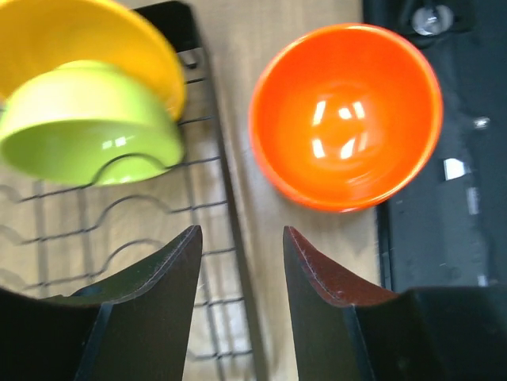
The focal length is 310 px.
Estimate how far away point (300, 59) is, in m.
0.203
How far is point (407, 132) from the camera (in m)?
0.197
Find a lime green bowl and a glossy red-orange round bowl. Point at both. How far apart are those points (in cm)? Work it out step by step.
Lime green bowl: pixel (80, 117), depth ≈ 16.5 cm
Glossy red-orange round bowl: pixel (345, 107), depth ≈ 22.0 cm
Offset across the image ≈ 15.9 cm
Depth offset = 22.0 - 16.5 = 5.5 cm
Distance = √(offset across the image² + depth offset²) = √(15.9² + 5.5²) = 16.8 cm
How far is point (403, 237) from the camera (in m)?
0.238
